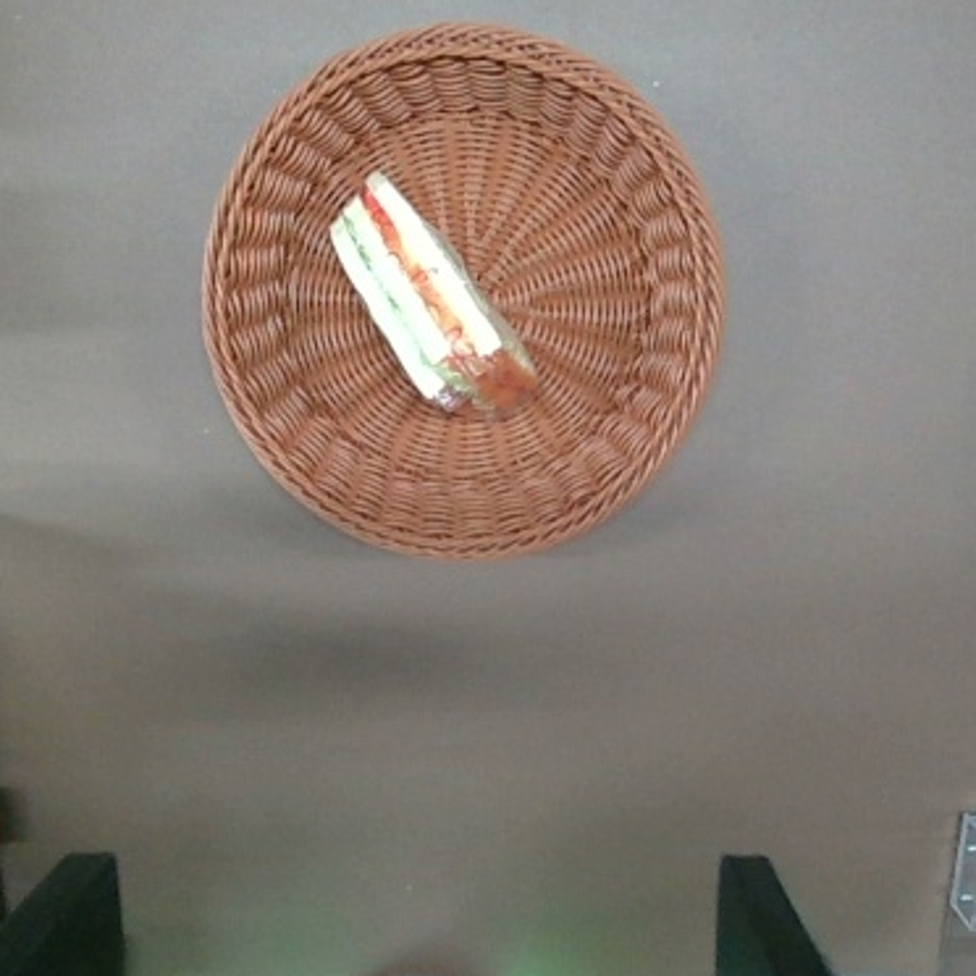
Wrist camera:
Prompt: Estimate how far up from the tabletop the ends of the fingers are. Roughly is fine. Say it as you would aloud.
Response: fifty centimetres

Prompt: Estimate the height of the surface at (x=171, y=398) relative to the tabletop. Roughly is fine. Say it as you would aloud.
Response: zero centimetres

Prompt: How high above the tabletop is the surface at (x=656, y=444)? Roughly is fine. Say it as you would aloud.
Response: four centimetres

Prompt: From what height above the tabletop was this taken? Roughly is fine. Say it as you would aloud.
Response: sixty-four centimetres

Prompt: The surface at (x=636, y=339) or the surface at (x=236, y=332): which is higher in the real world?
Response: the surface at (x=236, y=332)

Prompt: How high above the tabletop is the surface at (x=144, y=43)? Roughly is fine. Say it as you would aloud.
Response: zero centimetres

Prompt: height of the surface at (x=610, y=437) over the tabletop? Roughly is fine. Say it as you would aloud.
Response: two centimetres

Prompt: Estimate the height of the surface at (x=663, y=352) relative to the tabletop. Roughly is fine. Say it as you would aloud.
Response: three centimetres

